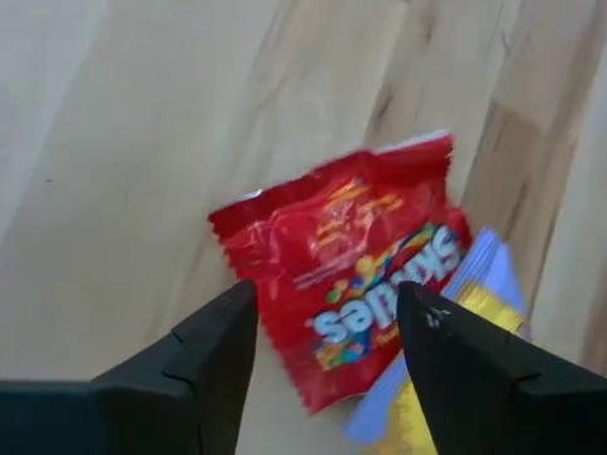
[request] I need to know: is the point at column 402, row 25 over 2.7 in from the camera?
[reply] Yep
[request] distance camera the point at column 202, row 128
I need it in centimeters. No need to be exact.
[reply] 13 cm
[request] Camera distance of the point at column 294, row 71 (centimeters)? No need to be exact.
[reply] 14 cm
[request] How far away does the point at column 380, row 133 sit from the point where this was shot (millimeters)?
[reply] 145 mm
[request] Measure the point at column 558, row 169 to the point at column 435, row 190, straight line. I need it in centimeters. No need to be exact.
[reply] 6 cm
